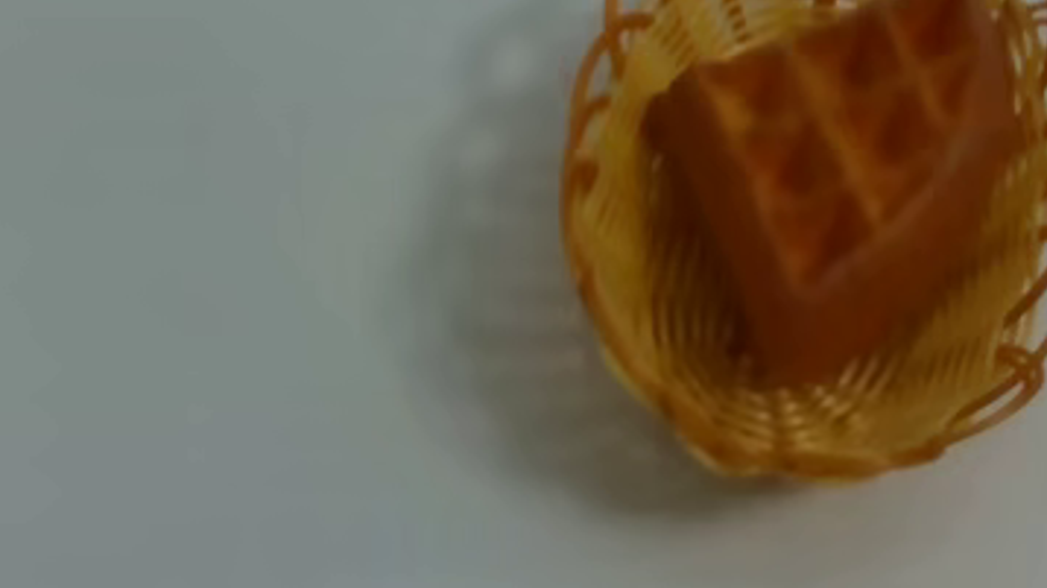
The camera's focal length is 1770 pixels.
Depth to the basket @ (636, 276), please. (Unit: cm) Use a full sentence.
The basket @ (636, 276) appears at a camera distance of 40 centimeters.
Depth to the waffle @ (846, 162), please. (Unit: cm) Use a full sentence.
The waffle @ (846, 162) appears at a camera distance of 39 centimeters.
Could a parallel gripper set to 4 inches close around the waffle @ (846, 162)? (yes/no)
Yes.
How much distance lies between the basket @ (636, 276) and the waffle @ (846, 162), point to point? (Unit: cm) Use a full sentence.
Taking depth into account, the basket @ (636, 276) and the waffle @ (846, 162) are 5 centimeters apart.
